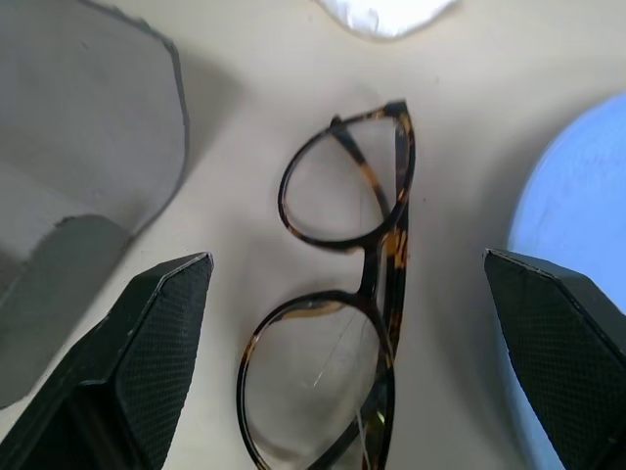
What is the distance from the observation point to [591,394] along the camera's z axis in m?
0.061

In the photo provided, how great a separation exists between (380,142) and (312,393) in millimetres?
95

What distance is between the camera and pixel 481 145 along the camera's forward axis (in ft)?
0.493

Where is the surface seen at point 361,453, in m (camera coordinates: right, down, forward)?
(0.016, 0.065, 0.114)

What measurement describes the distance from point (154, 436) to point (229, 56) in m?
0.147

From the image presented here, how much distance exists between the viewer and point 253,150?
0.483 ft

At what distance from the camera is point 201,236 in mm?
134

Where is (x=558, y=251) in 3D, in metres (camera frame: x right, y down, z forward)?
(0.084, 0.006, 0.129)

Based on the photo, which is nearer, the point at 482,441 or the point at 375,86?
the point at 482,441

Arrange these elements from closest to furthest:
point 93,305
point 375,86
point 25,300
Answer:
point 25,300 < point 93,305 < point 375,86

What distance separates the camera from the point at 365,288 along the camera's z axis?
131 mm

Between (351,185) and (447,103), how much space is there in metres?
0.056

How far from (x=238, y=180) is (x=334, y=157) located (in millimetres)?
37

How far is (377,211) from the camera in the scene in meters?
0.141

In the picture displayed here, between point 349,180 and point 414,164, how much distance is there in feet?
0.085

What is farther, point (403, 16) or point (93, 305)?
point (403, 16)

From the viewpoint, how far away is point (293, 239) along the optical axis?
136 millimetres

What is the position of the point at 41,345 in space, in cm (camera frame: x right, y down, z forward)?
(-7.6, 3.1, 10.8)

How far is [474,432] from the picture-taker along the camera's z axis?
11.2cm

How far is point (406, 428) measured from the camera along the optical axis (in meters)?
0.115

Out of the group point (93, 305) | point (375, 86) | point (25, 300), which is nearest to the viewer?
point (25, 300)

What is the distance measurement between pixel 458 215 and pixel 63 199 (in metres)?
0.141

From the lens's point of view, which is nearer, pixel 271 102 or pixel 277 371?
pixel 277 371
